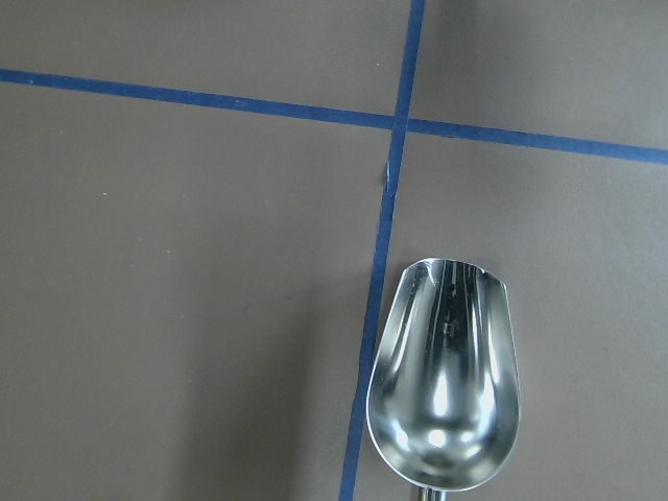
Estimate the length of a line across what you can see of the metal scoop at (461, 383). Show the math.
Actual size ≈ 9.8 cm
Endpoints: (373, 367), (518, 394)
Apparent size = √((518 - 373)² + (394 - 367)²) = 147 px
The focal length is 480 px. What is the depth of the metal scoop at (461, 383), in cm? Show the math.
Distance from the camera = focal length · actual size / apparent size = 480 · 9.8 / 147 = 32.0 cm
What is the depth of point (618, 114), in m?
0.347
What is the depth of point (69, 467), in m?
0.364
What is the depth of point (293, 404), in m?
0.355
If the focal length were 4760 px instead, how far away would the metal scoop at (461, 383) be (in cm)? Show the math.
Distance from the camera = focal length · actual size / apparent size = 4760 · 9.8 / 147 = 317.3 cm
